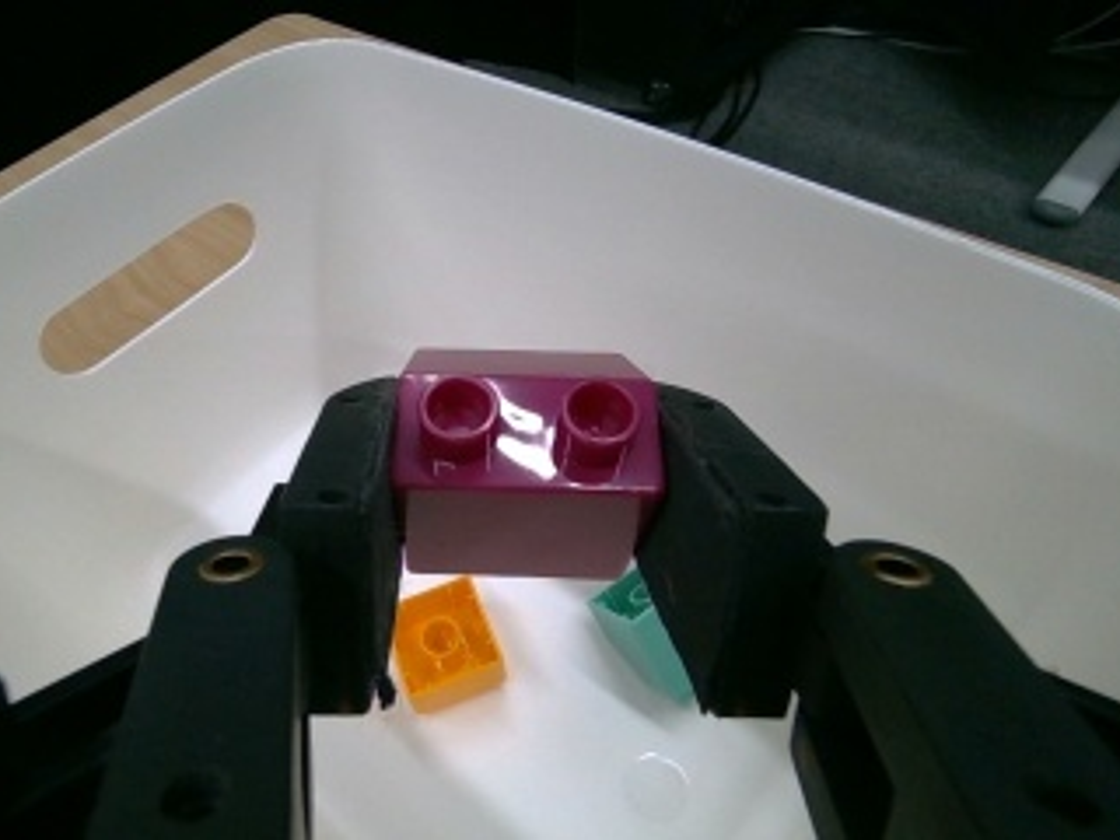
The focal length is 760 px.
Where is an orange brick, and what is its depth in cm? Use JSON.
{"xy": [453, 642], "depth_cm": 24.3}
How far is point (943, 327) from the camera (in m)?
0.163
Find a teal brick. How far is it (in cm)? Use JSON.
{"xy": [638, 635], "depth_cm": 22.8}
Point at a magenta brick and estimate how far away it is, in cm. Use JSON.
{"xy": [526, 460], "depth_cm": 9.5}
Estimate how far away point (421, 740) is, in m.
0.246
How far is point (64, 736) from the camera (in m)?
0.065
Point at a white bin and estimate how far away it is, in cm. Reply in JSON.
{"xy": [838, 299], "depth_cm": 17.8}
